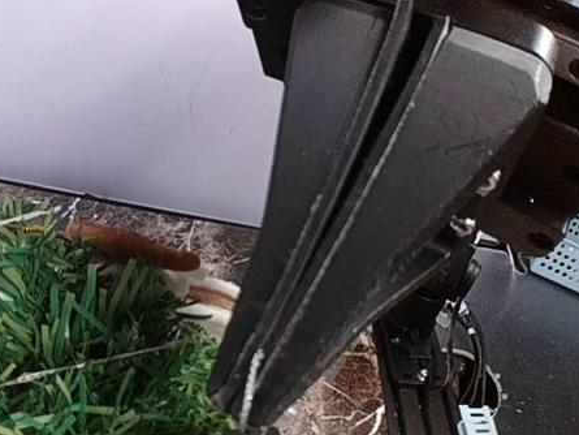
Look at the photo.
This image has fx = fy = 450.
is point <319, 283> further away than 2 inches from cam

yep

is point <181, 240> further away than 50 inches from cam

nope

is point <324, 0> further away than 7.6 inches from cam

nope

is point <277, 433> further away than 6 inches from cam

nope

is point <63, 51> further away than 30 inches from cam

nope

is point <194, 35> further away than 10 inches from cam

yep

